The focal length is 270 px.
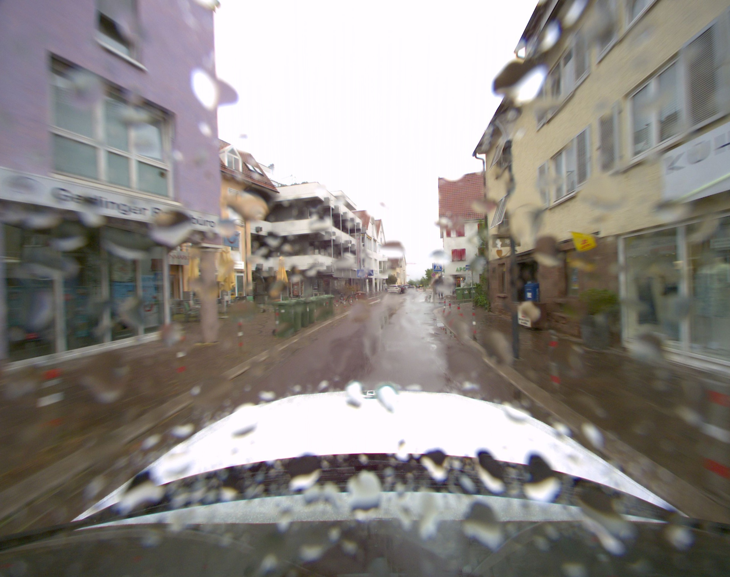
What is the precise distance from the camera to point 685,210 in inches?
174

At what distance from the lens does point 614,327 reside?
596 cm

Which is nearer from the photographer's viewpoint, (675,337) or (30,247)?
(30,247)

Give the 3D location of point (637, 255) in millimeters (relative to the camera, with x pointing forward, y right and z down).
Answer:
(5868, 5750, -668)

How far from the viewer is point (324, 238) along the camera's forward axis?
1112 inches

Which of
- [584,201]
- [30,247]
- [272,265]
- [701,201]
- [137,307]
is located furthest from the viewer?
[272,265]

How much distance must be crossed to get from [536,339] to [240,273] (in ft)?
75.2

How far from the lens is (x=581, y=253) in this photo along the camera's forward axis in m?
6.96

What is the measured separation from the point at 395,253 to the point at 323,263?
1964 inches

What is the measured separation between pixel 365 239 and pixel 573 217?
41112mm

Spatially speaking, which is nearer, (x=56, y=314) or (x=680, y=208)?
(x=680, y=208)

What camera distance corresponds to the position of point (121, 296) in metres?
6.93

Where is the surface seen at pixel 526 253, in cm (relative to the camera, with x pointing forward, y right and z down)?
(981, 563, -119)

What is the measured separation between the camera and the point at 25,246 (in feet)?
14.7

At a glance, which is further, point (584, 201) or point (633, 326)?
point (584, 201)

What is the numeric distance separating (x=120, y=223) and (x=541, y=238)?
11336 millimetres

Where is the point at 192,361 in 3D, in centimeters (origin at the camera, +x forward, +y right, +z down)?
(567, -369, 152)

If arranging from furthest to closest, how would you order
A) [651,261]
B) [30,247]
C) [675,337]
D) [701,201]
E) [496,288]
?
[496,288], [651,261], [675,337], [30,247], [701,201]

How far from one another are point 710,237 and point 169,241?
527 inches

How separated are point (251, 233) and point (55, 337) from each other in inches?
846

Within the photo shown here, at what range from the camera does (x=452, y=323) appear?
11.0m

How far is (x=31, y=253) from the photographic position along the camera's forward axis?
5157mm

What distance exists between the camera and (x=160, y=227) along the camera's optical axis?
6337 mm
